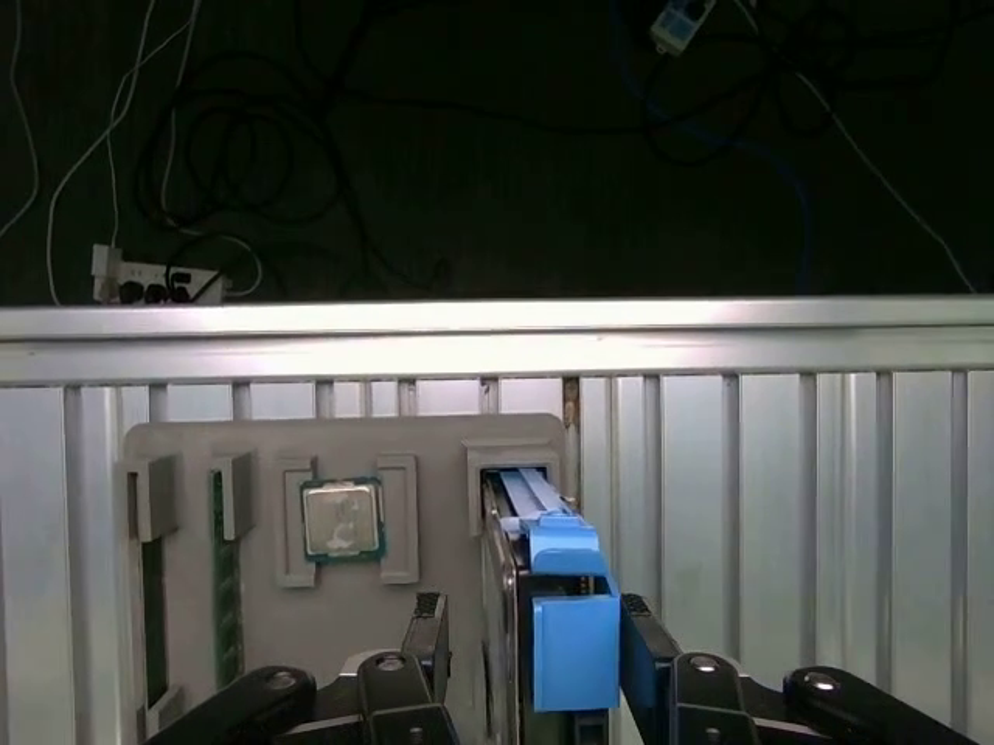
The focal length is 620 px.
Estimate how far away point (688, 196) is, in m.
1.13
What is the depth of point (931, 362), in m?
0.31
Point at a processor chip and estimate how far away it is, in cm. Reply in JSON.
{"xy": [339, 508], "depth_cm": 27.6}
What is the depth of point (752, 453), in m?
0.30
